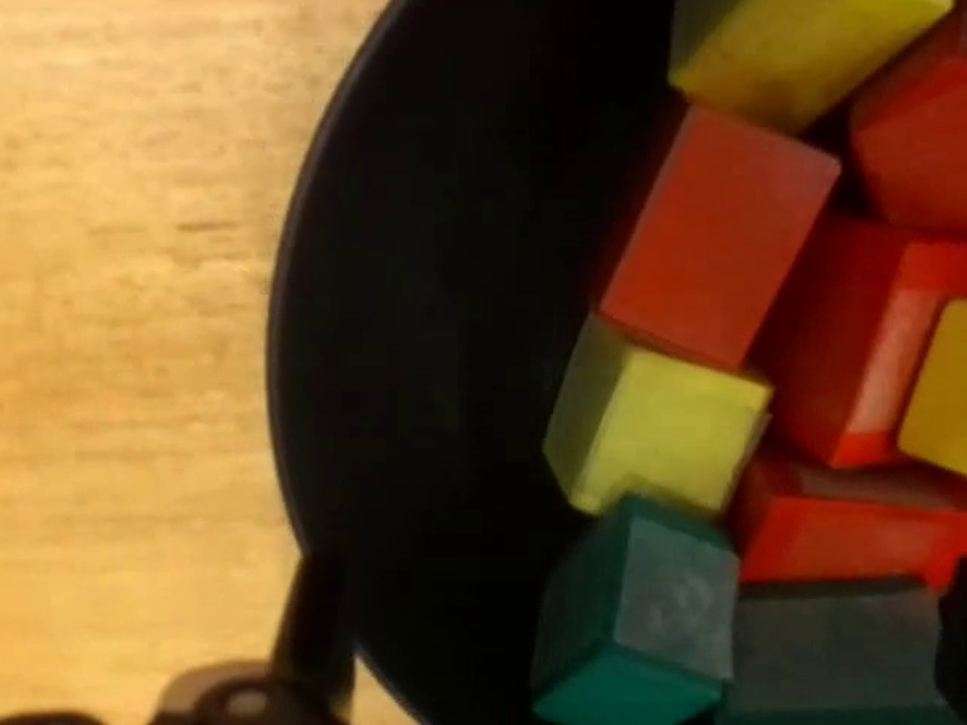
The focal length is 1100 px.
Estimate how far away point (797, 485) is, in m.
0.194
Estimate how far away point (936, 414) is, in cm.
18.7
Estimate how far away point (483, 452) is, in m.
0.220
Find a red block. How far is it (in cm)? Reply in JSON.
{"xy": [879, 275], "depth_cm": 18.4}
